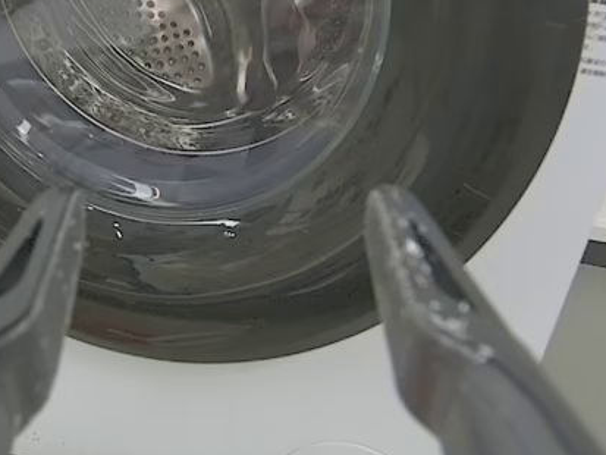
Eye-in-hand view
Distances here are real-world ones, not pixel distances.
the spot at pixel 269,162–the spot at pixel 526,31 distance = 7.1 inches.
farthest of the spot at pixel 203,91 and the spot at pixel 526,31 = The spot at pixel 203,91.
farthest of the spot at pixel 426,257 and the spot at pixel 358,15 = The spot at pixel 358,15.
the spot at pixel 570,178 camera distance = 18.2 inches.
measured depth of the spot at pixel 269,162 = 18.8 inches.
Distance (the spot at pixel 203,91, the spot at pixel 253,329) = 6.6 inches.
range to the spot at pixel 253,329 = 19.4 inches.
